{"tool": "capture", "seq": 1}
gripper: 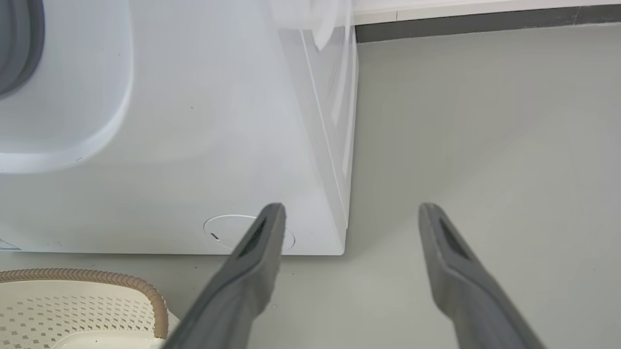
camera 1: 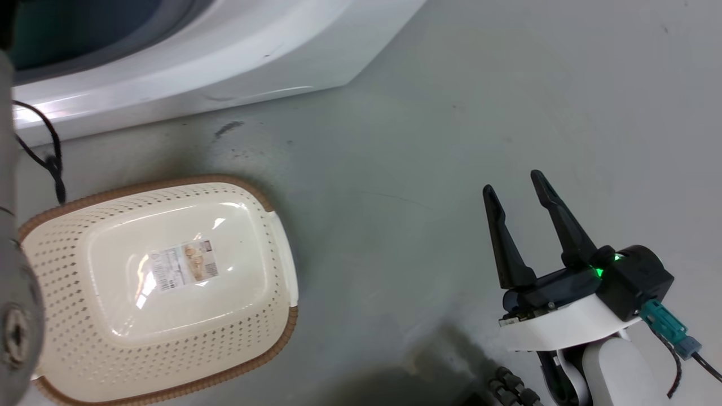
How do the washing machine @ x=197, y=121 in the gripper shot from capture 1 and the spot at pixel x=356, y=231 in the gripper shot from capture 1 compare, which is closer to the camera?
the washing machine @ x=197, y=121 in the gripper shot from capture 1

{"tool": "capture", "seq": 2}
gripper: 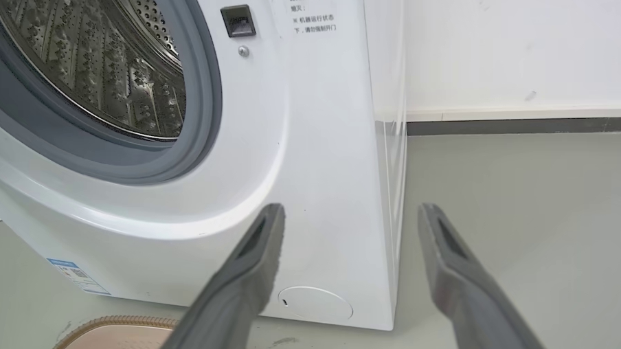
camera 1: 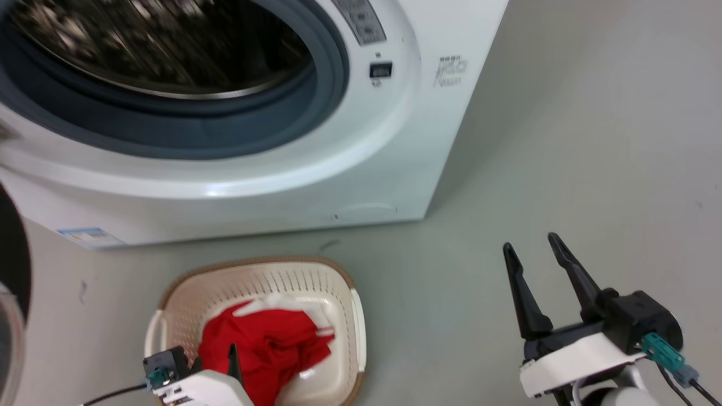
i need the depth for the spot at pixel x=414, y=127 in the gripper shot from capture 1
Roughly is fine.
~25 inches

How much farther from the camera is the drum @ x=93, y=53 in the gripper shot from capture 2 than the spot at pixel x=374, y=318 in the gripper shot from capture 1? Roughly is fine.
10 inches

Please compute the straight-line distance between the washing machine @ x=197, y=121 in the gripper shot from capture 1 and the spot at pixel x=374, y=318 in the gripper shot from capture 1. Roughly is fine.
~13 inches

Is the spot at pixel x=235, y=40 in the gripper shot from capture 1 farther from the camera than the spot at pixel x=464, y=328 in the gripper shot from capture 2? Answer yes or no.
yes

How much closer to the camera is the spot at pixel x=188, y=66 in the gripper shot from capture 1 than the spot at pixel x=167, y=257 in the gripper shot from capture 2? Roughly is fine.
10 inches

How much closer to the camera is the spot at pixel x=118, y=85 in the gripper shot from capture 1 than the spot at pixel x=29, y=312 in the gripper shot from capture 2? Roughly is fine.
17 inches

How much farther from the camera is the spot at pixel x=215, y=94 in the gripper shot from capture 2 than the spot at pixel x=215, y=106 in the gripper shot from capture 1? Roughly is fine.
2 inches

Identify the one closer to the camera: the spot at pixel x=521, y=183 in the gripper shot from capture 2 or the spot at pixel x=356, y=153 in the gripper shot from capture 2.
the spot at pixel x=356, y=153 in the gripper shot from capture 2

